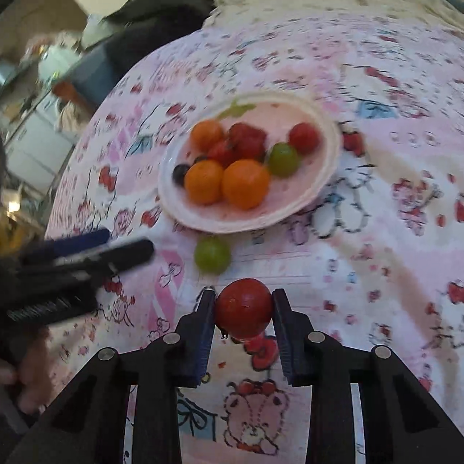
required jaw opening for the small round red cherry tomato @ (243, 307) (inches): 1
3D distance between the pink-and-white cartoon-print cloth @ (415, 252) and the small round red cherry tomato @ (243, 307) (inches): 5
the pink-and-white cartoon-print cloth @ (415, 252)/the small round red cherry tomato @ (243, 307) farther from lens: pink-and-white cartoon-print cloth
